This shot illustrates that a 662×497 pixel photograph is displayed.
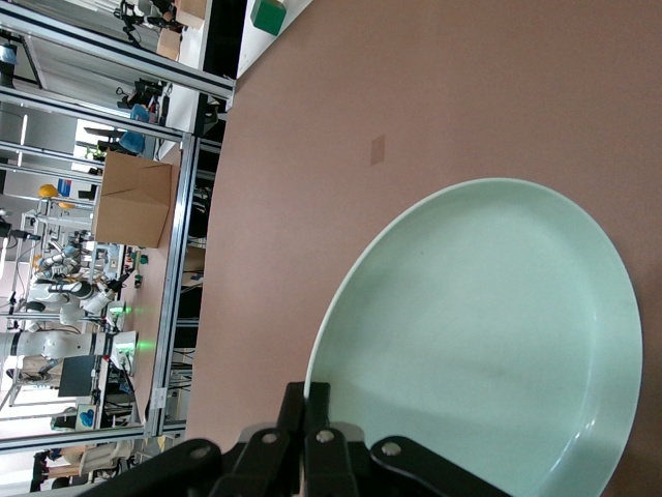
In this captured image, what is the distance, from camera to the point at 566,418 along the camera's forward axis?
18.2cm

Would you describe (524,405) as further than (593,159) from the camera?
No

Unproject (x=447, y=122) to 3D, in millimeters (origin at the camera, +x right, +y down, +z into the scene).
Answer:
(96, -111, 339)

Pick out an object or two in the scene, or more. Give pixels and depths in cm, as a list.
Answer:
- green plate (487,342): 17.0 cm
- cardboard box (129,198): 159.2 cm

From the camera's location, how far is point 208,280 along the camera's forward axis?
959mm

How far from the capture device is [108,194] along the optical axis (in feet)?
5.067

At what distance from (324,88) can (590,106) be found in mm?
378

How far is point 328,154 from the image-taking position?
514 mm

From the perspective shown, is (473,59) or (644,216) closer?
(644,216)

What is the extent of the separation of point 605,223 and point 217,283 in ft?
2.570

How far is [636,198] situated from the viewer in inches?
8.37

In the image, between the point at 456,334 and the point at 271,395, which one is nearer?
the point at 456,334

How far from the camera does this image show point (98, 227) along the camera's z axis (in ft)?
5.315

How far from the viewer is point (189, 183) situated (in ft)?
5.372

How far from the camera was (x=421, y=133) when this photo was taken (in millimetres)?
367

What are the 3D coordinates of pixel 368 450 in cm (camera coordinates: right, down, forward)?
(1.0, 5.8, 11.6)

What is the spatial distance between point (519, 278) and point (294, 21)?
2.192 feet

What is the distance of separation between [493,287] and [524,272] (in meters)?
0.016
